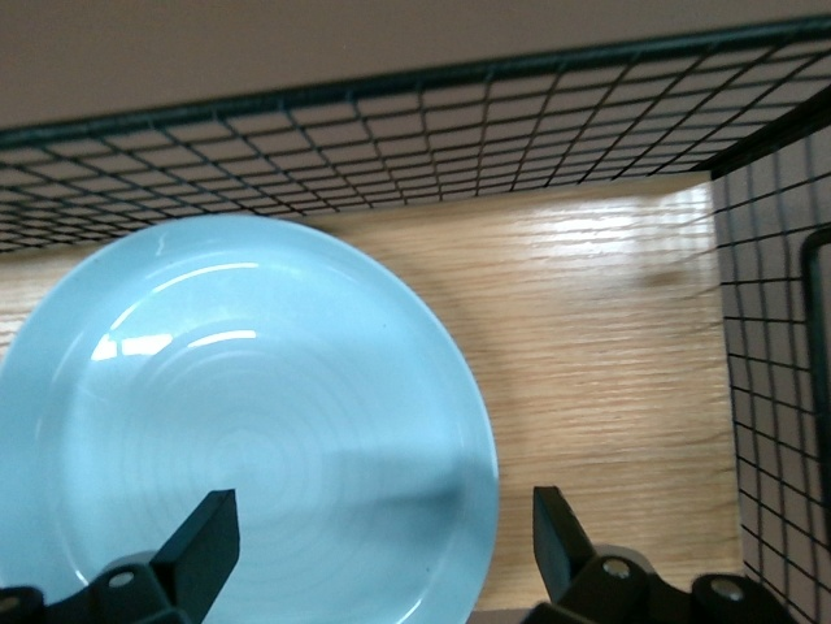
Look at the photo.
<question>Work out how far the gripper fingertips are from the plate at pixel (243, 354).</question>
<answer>It measures 7.3 centimeters.</answer>
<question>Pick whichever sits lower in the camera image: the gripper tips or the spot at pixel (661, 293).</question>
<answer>In the camera image, the gripper tips appear lower than the spot at pixel (661, 293).</answer>
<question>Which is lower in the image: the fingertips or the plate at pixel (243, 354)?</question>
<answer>In the image, the fingertips appear lower than the plate at pixel (243, 354).</answer>
